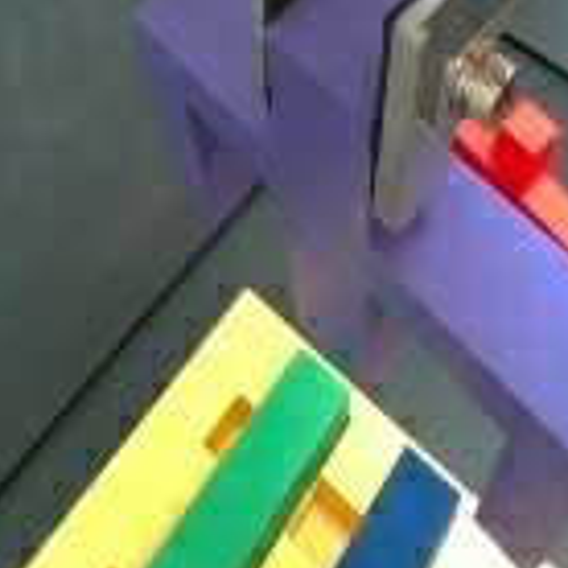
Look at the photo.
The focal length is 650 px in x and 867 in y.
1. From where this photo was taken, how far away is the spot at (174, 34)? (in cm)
20.2
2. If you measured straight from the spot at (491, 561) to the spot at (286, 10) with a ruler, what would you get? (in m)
0.280
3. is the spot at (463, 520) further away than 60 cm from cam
No.
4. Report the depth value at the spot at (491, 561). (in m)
0.350
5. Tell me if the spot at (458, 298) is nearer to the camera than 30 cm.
Yes.
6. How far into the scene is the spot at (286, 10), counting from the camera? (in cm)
15.3
